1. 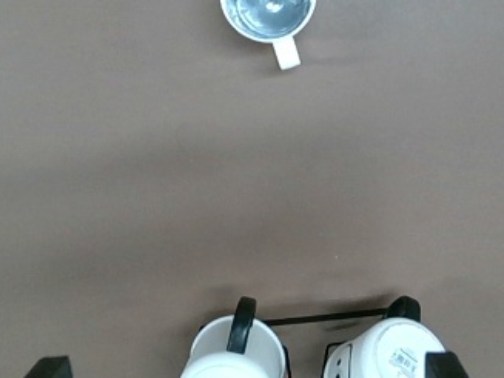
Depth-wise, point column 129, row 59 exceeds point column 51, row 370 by 45 centimetres.
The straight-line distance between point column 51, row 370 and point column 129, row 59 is 49 centimetres.
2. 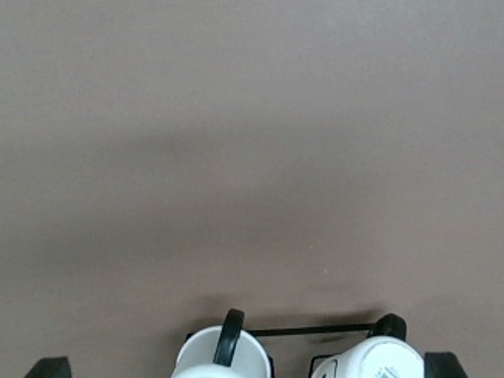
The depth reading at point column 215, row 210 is 63 centimetres.
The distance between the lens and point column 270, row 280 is 64 centimetres.
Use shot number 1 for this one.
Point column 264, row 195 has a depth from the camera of 62 centimetres.
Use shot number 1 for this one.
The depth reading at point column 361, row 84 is 59 centimetres.
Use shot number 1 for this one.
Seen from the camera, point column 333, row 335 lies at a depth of 65 centimetres.
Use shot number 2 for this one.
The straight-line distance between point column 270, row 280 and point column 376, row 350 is 15 centimetres.
